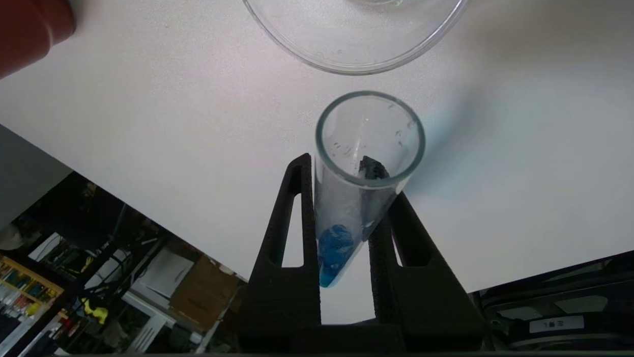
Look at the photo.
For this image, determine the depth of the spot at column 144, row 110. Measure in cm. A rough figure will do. That's 28 cm.
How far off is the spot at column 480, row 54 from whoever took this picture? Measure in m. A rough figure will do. Estimated at 0.15 m.
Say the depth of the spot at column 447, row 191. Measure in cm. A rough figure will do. Maybe 21 cm.
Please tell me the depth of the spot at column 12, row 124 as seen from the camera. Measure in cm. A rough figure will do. About 40 cm from the camera.
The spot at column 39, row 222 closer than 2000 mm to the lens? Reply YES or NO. YES
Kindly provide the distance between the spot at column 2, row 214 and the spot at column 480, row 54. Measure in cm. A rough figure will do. Roughly 92 cm in a straight line.
